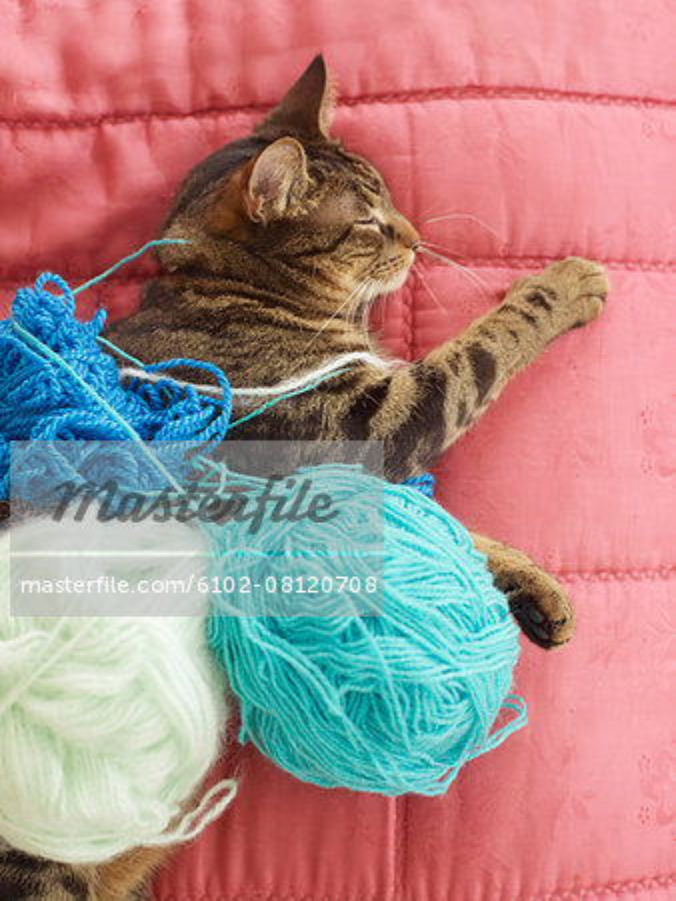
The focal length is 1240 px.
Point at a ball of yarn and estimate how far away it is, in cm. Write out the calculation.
Pixel: (379, 659)
Edge pixels: (303, 519), (447, 787)
Size in the image = sqrt((447 - 303)**2 + (787 - 519)**2) = 304 px
True size ~ 12.5 cm
Distance from the camera = focal length * true size / size in the image = 1240 * 12.5 / 304 = 51.0 cm
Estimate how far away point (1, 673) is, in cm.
48.3
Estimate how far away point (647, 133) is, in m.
0.683
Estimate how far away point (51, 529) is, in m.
0.501
